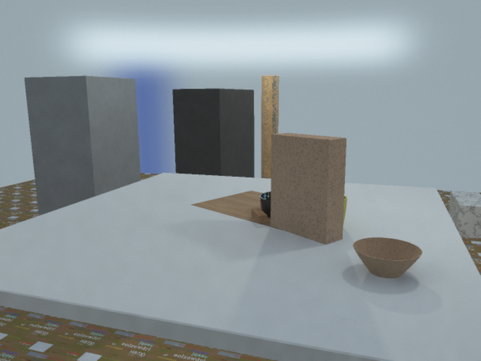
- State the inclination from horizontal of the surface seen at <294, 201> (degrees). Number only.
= 90
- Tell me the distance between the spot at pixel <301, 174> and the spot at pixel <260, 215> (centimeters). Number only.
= 17
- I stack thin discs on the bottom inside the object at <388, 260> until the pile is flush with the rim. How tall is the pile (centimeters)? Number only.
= 4
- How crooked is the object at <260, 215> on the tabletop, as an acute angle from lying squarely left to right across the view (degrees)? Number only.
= 76
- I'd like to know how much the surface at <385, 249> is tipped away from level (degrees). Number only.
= 56
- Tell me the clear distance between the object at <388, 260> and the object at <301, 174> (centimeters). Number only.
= 10
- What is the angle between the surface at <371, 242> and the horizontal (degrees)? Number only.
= 58
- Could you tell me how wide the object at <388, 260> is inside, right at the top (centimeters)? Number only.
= 11
